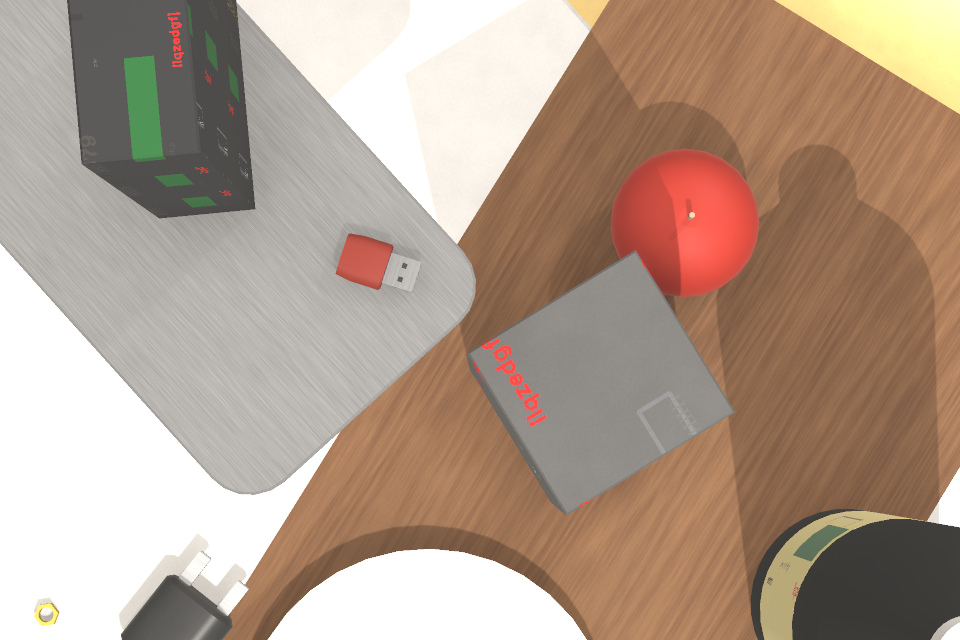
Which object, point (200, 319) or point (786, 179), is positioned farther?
point (786, 179)

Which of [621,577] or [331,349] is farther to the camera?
[621,577]

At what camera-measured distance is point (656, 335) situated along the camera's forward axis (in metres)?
0.959

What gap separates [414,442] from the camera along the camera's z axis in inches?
45.96

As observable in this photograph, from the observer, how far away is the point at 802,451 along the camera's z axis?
1.167 meters

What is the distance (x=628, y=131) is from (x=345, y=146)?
0.253 m

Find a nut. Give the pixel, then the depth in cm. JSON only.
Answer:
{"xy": [41, 620], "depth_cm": 116.0}

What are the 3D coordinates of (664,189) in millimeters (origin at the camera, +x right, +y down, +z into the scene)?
(81, -57, 1115)

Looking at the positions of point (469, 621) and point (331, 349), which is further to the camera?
point (469, 621)

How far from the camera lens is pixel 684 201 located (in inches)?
43.77

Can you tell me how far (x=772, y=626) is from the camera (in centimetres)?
107.7

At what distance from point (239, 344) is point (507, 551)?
0.258 m

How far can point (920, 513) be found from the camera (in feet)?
3.824

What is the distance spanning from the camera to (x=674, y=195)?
1.113 meters

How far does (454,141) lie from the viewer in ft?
3.855

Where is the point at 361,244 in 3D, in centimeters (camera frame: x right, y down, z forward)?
(-4.4, -2.8, 94.1)

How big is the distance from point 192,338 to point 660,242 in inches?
9.95

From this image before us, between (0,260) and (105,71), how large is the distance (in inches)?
16.65
